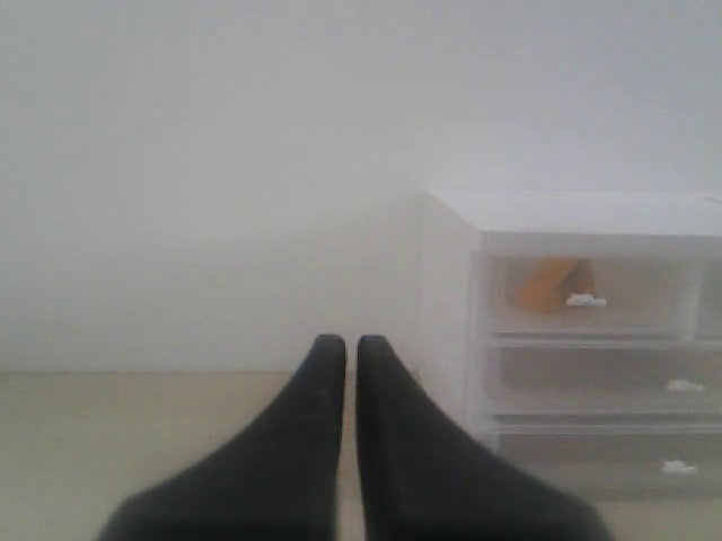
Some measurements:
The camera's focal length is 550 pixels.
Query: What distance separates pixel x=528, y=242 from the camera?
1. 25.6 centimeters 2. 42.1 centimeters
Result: 2
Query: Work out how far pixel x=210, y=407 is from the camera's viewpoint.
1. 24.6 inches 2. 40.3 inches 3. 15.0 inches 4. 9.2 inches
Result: 1
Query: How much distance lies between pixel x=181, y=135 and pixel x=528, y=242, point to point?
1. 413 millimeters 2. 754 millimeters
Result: 1
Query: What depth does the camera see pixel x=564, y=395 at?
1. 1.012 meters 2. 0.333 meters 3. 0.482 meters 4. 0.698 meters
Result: 3
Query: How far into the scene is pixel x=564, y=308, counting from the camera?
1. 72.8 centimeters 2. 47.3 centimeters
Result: 2
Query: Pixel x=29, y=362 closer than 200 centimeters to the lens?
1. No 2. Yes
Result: 2
